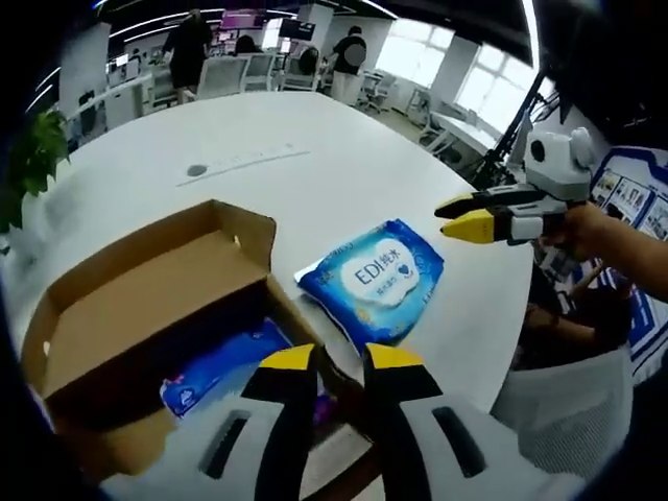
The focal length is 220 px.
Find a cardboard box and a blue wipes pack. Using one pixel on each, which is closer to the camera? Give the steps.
Cardboard box: at (159, 297), depth ≈ 12.8 cm
Blue wipes pack: at (374, 284), depth ≈ 23.5 cm
Comparison: 12.8 < 23.5
Answer: cardboard box
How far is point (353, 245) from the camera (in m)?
0.260
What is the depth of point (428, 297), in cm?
25.0
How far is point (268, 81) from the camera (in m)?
1.883
